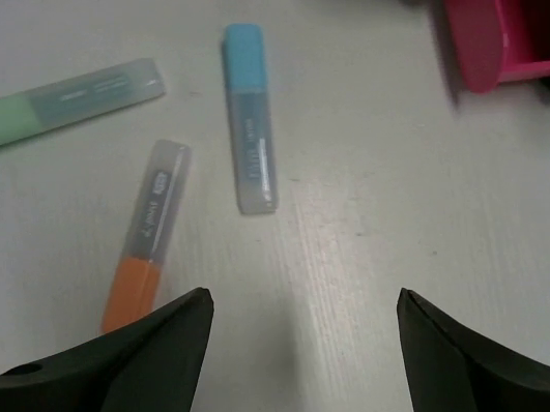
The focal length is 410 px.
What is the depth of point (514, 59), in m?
0.291
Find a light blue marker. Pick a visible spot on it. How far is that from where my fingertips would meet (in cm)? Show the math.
Where the fingertips would meet: pixel (304, 299), depth ≈ 14.9 cm
Light blue marker: pixel (243, 38), depth ≈ 24.9 cm
Ahead = object depth - fingertip depth = 24.9 - 14.9 = 10.0 cm
Right of the fingertips ≈ -4.2 cm
Down from the fingertips ≈ -15.0 cm
Distance = √(ahead² + right² + down²) = √(10.0² + (-4.2)² + (-15.0)²) = 18.5 cm
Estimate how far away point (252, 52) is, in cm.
24.9
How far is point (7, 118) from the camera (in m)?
0.221
